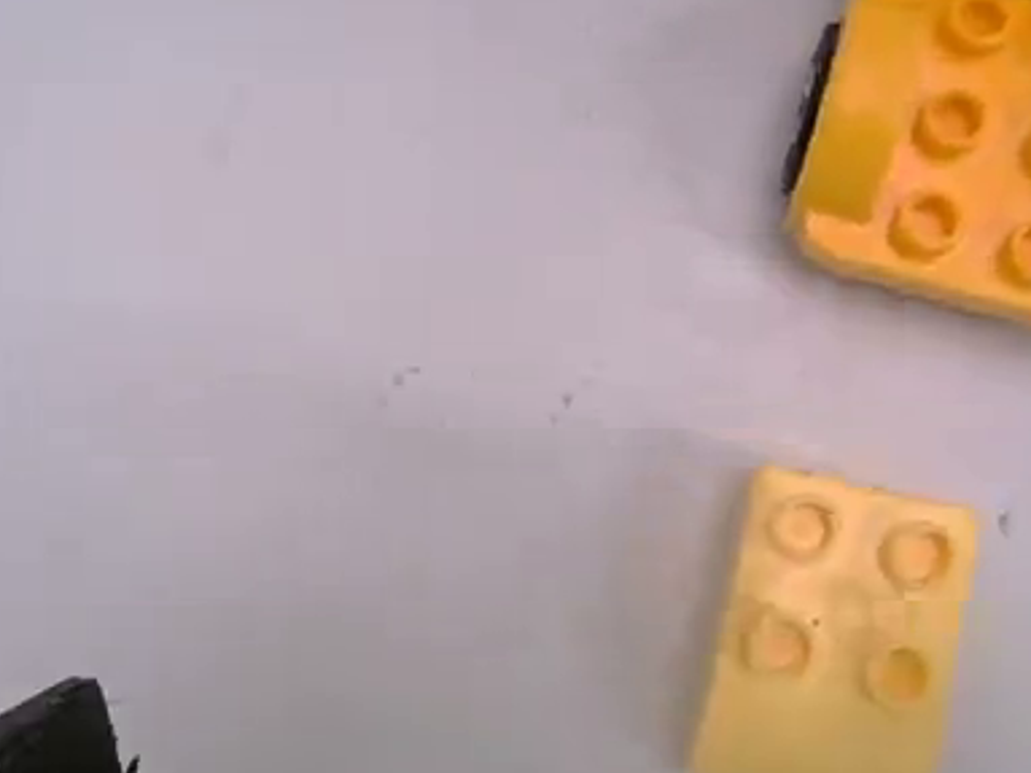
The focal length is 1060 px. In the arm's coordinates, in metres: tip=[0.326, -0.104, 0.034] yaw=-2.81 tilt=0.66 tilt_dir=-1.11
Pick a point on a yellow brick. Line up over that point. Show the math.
Yellow brick: at (841, 639)
Going straight down, the gripper lands at: (675, 663)
Offset right in the picture ≈ 0.024 m
Offset up in the picture ≈ 0.005 m
Picture right, in the arm's axes = (cos(yaw), sin(yaw)) = (cos(-2.81), sin(-2.81)) = (-0.946, -0.326)
Picture up, in the arm's axes = (-sin(yaw), cos(yaw)) = (0.326, -0.946)
Move = offset right × picture right + offset up × picture up = 0.024 × (-0.946, -0.326) + 0.005 × (0.326, -0.946) = (-0.021, -0.013) m
Target = tip + move = (0.326, -0.104) + (-0.021, -0.013) = (0.305, -0.117) m
Length of the move = √((-0.021)² + (-0.013)²) = 0.025 m
Lined up to begin with (within 0.02 m)? 0.025 ≥ 0.02, so no
